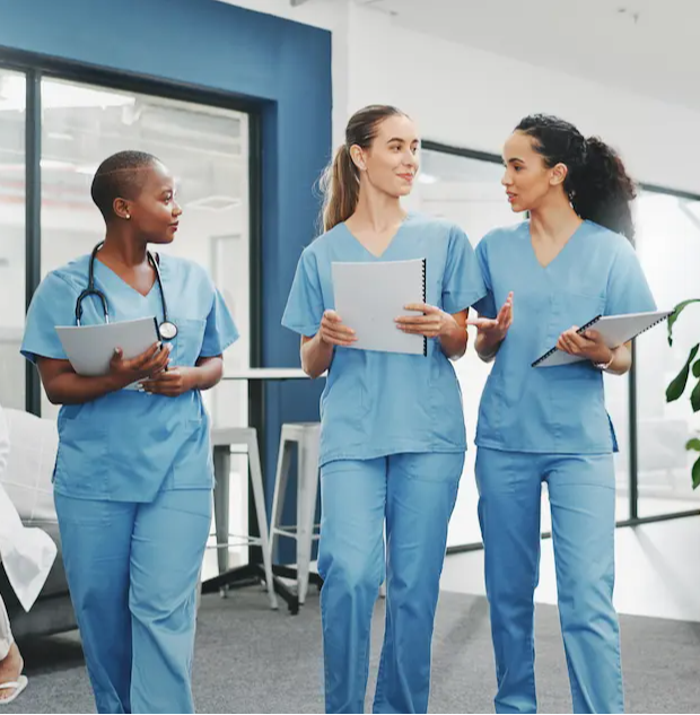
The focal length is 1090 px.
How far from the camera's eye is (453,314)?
2.27m

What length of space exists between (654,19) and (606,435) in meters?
3.24

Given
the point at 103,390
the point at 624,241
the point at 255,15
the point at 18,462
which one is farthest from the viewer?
the point at 255,15

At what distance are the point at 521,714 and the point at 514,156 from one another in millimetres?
1198

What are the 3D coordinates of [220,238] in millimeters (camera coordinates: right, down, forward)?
(-542, -497, 4582)

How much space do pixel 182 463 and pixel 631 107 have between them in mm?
4768

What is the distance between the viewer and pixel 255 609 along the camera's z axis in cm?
402

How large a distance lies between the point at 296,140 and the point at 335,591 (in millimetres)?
2794

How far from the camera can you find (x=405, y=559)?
2176 millimetres

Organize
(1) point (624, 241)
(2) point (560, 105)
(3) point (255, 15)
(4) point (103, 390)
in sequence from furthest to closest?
(2) point (560, 105) > (3) point (255, 15) > (1) point (624, 241) > (4) point (103, 390)

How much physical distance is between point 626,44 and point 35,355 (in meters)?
4.03

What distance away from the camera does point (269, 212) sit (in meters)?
4.58

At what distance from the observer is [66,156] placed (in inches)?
161

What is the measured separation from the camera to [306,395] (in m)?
4.64

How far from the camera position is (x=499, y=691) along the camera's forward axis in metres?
2.36

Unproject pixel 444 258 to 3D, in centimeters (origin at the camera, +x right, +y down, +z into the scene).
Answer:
(20, -21, 226)

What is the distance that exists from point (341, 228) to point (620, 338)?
2.04 feet

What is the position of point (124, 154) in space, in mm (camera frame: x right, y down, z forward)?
(-432, -390, 2098)

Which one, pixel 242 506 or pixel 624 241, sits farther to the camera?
pixel 242 506

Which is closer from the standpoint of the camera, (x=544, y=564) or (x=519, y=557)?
(x=519, y=557)

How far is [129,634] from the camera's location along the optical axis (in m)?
2.07

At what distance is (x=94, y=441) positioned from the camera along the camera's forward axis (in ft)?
6.70

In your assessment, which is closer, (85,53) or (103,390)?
(103,390)
